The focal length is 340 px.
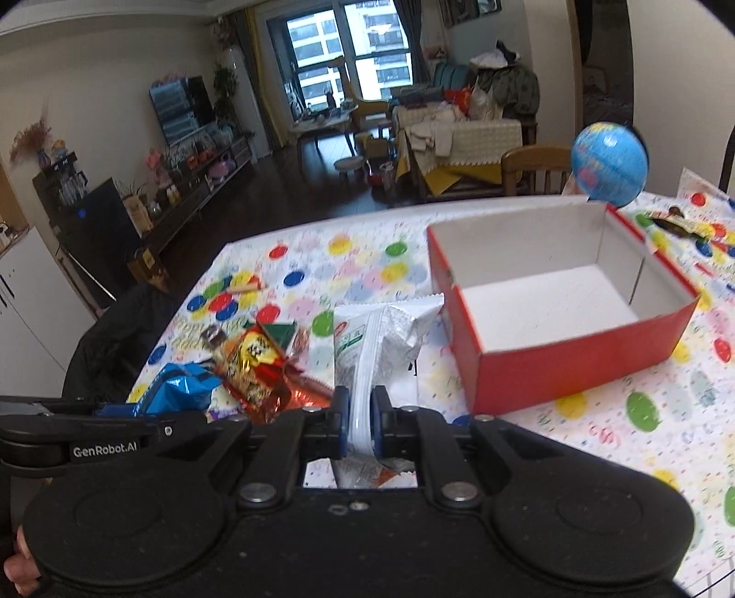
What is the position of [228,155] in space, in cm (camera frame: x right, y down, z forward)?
(-156.3, -186.7, 354.3)

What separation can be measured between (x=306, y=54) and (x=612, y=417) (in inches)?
207.75

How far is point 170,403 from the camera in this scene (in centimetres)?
18.2

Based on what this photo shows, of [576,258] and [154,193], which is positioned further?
[154,193]

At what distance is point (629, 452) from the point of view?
242mm

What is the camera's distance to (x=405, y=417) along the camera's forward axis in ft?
0.321

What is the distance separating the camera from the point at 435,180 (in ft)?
6.531

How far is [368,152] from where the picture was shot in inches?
116.03

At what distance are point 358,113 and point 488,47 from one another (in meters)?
2.323

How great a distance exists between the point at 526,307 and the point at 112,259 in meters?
2.437

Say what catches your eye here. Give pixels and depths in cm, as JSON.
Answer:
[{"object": "small globe", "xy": [609, 161], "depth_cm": 36.3}, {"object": "red box", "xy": [574, 364], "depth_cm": 26.8}, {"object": "wooden chair", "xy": [533, 166], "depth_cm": 82.8}, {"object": "silver-white packet", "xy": [381, 336], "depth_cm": 14.1}, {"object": "pencil", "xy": [246, 288], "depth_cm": 58.5}, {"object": "red-yellow bag", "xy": [253, 364], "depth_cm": 36.2}]

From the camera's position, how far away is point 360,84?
13.386ft

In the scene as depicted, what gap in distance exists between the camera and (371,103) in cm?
399.2

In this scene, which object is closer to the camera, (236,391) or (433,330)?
(236,391)

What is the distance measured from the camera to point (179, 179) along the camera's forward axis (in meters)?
2.801

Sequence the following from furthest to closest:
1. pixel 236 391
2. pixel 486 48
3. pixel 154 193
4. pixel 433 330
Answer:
pixel 154 193 → pixel 486 48 → pixel 433 330 → pixel 236 391

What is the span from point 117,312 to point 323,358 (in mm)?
505

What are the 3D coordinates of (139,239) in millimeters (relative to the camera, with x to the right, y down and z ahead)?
(-1629, -547, 2112)
